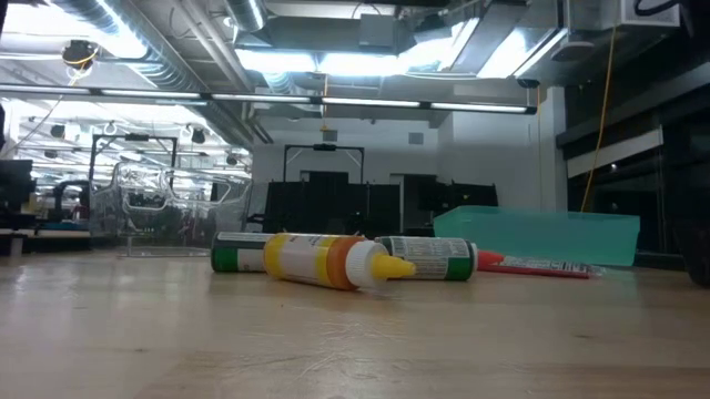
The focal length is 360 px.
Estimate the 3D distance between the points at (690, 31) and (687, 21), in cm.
2.0
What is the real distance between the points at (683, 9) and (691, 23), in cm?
1.4
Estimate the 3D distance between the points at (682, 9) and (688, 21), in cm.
1.2
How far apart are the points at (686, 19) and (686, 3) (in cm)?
1.9
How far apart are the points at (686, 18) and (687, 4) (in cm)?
1.7
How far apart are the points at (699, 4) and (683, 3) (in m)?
0.010
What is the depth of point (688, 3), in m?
0.282
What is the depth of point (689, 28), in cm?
29.5
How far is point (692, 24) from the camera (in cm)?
29.1
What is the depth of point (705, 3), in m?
0.273
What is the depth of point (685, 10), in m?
0.294
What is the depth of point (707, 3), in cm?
27.0
